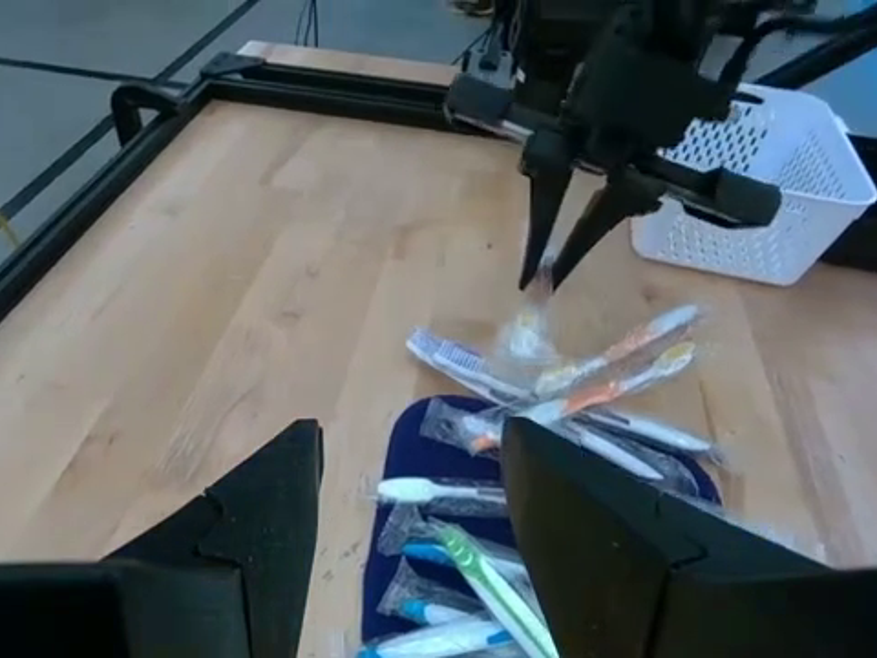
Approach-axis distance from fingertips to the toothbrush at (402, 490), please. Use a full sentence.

Counting only the direction the gripper points, the toothbrush at (402, 490) is ahead of the jaw tips by 17.7 centimetres.

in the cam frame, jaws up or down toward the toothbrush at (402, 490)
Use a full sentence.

Going by the hand-eye camera, the hand must shift toward the toothbrush at (402, 490) down.

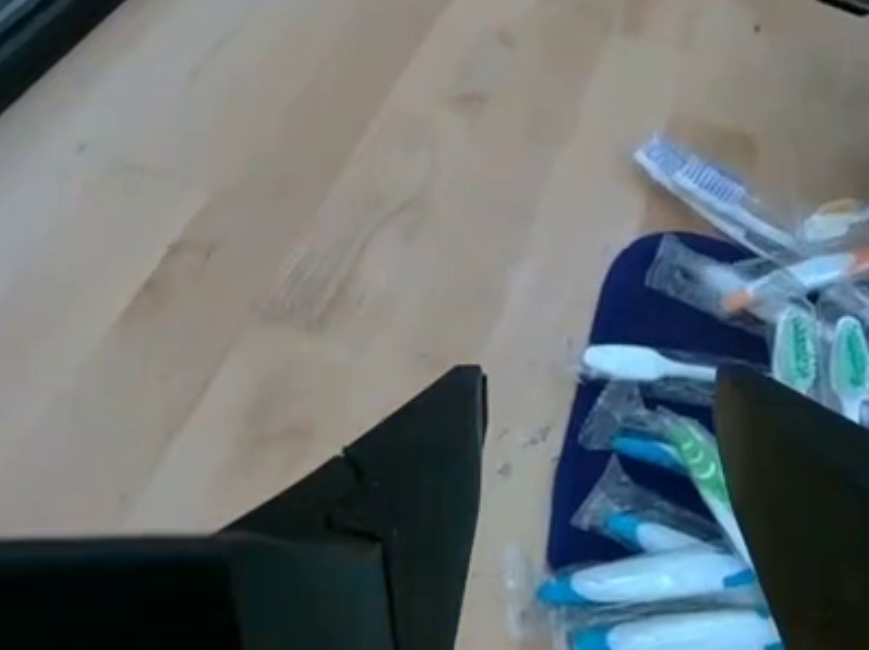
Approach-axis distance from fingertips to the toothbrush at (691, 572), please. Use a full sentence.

Counting only the direction the gripper points, the toothbrush at (691, 572) is ahead of the jaw tips by 8.7 centimetres.

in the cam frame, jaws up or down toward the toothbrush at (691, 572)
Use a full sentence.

Going by the hand-eye camera, the hand must shift toward the toothbrush at (691, 572) down.

